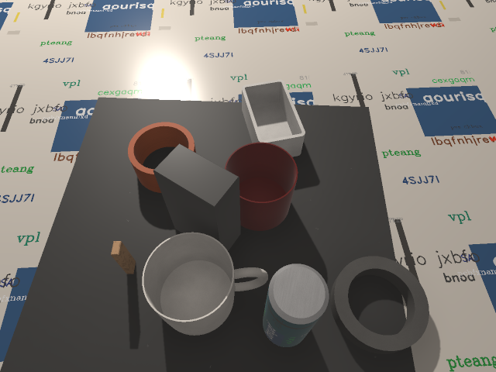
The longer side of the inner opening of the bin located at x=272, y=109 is 4.3 inches.
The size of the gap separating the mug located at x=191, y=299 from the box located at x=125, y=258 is 1.6 inches.
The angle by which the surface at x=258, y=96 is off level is 90°.
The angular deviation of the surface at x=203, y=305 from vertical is 90°.
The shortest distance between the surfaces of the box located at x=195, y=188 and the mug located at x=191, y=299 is 0.3 inches.
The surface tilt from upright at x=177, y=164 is 90°.
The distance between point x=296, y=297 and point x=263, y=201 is 5.4 inches.
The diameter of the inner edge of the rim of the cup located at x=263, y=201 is 3.4 inches.
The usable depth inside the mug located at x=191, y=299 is 3.0 inches.
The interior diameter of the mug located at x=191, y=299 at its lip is 3.6 inches.
